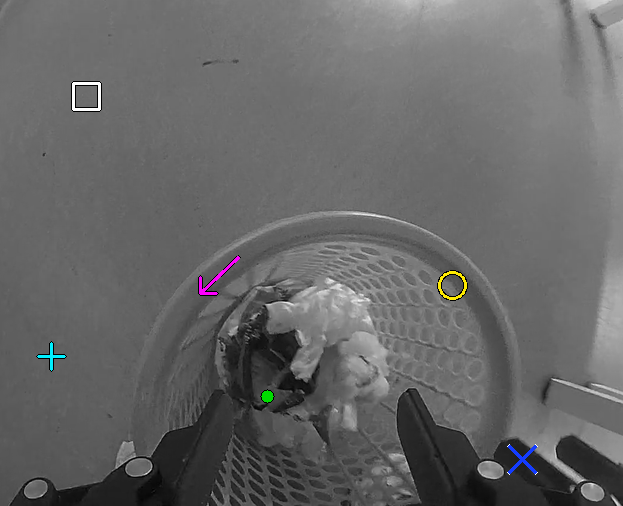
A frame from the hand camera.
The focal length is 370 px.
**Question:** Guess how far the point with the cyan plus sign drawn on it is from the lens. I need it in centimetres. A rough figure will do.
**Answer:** 36

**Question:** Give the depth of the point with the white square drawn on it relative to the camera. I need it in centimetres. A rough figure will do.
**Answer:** 39

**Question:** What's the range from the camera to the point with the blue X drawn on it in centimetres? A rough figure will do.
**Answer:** 12

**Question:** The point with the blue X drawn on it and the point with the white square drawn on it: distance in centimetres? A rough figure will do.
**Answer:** 56

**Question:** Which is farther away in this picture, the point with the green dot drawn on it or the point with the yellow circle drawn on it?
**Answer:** point with the green dot drawn on it

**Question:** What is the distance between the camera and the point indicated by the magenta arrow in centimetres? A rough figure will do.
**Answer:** 19

